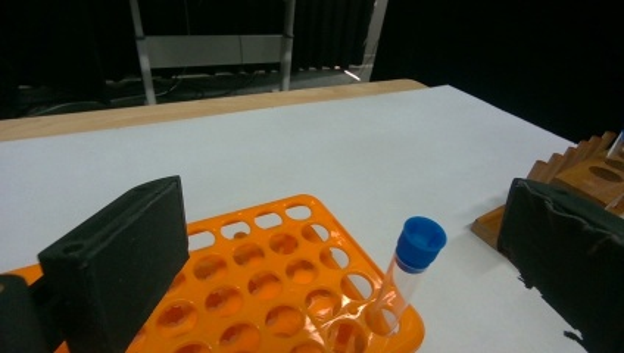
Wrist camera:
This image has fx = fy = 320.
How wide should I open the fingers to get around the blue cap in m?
About 0.015 metres
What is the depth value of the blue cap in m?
About 0.118 metres
